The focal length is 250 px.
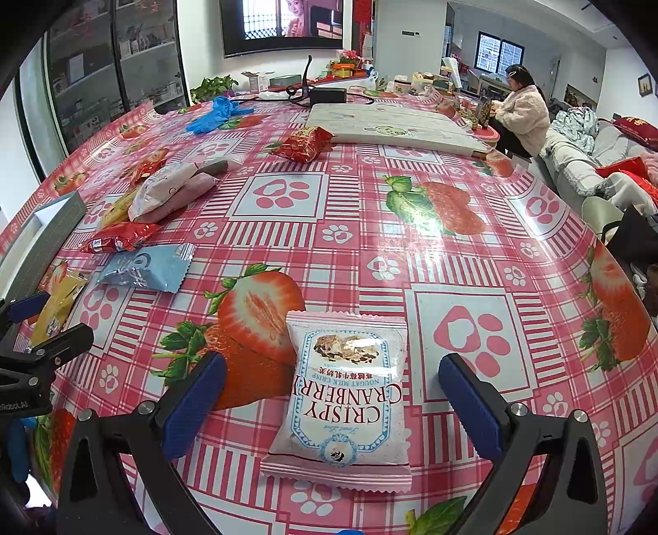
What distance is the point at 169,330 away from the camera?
0.385 ft

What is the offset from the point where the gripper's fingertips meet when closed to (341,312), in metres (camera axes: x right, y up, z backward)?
(0.003, 0.022, 0.010)

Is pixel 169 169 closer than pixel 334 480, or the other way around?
pixel 334 480

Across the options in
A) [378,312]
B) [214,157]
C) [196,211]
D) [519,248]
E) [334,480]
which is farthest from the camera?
[214,157]

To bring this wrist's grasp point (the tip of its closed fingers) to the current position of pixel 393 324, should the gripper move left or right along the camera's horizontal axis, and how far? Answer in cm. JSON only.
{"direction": "right", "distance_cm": 2.9}

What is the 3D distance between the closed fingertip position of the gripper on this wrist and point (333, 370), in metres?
0.038

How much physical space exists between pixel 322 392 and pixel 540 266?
0.177m

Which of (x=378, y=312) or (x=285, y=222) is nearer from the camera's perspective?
(x=378, y=312)

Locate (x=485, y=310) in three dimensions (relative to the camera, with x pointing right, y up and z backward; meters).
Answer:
(0.087, -0.017, -0.125)

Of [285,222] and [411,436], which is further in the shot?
[285,222]

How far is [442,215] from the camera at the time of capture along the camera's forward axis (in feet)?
0.578

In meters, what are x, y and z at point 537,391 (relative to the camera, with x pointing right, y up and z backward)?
(0.108, -0.058, -0.091)

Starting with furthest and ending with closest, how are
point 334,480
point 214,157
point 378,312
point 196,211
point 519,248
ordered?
point 214,157
point 196,211
point 519,248
point 378,312
point 334,480

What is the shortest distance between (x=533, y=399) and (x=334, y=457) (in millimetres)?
104

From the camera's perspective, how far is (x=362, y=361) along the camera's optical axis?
0.312 ft

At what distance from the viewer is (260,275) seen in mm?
141

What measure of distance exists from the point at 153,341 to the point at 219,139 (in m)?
0.295

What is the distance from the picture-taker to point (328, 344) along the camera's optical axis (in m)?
0.100

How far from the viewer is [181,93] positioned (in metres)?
1.127

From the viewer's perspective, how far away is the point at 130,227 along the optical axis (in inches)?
5.34

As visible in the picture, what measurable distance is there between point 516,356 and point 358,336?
0.089 meters

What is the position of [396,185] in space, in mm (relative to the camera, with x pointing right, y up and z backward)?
(55, 81, -200)

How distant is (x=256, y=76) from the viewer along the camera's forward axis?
159.9cm

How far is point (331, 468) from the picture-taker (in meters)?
0.072

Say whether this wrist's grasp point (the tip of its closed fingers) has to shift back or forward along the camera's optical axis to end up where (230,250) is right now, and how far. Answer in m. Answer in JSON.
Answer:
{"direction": "forward", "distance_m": 0.024}

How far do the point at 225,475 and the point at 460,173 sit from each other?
30.2 centimetres

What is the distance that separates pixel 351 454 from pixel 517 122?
6.168 ft
